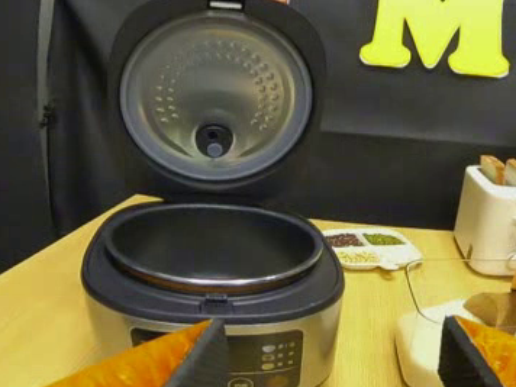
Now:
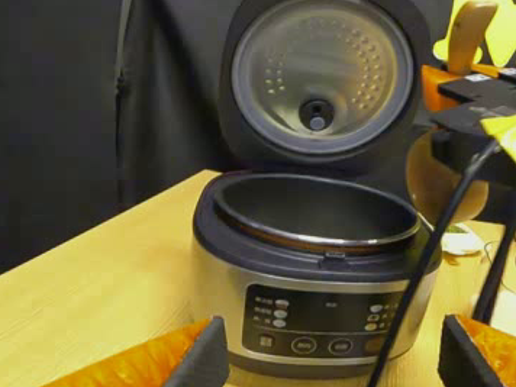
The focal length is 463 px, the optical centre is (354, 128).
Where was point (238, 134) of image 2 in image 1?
[139, 163]
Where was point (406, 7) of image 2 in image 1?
[296, 21]
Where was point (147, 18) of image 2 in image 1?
[68, 42]
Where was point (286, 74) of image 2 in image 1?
[178, 100]
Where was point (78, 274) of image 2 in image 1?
[0, 316]
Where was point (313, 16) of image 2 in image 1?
[198, 37]
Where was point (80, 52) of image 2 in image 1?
[4, 81]
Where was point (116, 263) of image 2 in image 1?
[37, 302]
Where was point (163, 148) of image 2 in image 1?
[95, 174]
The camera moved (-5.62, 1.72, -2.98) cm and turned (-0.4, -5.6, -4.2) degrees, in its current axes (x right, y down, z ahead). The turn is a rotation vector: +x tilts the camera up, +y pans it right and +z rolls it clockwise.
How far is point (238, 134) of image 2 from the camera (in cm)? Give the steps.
In image 1: (139, 163)
Lens distortion: too large to triangulate
Depth ~ 47.9 cm
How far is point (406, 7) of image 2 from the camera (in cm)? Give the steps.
In image 1: (296, 21)
Lens distortion: too large to triangulate
Depth ~ 44.2 cm
